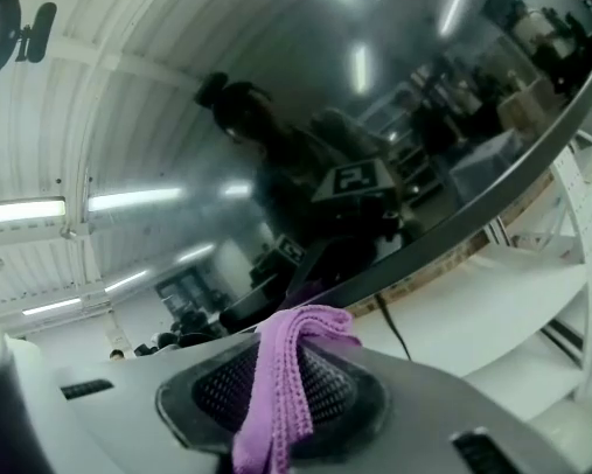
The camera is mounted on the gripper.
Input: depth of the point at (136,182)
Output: Somewhere near 5.2 feet.
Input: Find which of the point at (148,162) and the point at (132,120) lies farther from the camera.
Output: That would be the point at (148,162).
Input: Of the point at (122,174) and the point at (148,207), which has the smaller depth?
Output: The point at (122,174) is closest.
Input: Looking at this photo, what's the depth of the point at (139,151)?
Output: About 4.4 feet from the camera.
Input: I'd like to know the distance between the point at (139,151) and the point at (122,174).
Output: Straight line: 1.2 feet.
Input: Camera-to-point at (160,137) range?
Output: I'd say 4.5 feet.
